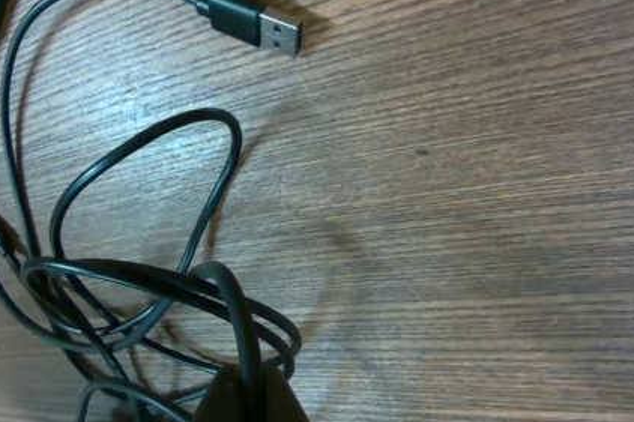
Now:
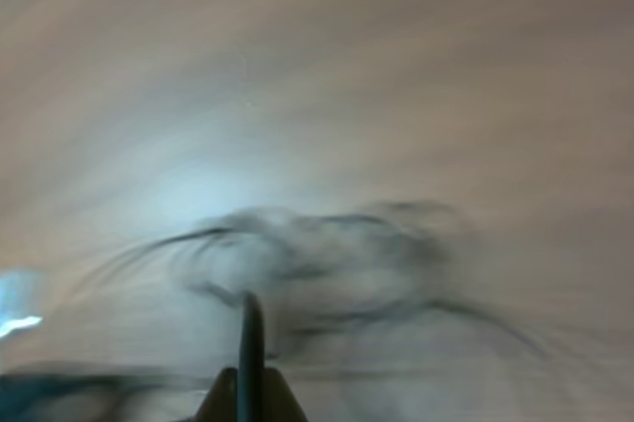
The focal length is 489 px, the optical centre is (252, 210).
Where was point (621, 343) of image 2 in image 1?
out of view
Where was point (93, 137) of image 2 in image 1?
out of view
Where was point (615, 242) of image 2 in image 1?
out of view
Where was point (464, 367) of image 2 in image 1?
[548, 301]
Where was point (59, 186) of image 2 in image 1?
out of view
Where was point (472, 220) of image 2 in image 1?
out of view
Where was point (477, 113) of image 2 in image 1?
out of view
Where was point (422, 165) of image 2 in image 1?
out of view
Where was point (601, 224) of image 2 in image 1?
out of view
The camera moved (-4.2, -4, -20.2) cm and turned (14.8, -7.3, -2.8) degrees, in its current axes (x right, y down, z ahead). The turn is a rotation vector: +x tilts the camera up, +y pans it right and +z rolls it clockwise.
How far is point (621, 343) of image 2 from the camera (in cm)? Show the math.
Match in image 1: out of view, so can't triangulate
Depth by eye ≈ 27.1 cm
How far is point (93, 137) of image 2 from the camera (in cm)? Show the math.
Match in image 1: out of view, so can't triangulate
Depth by eye ≈ 51.8 cm
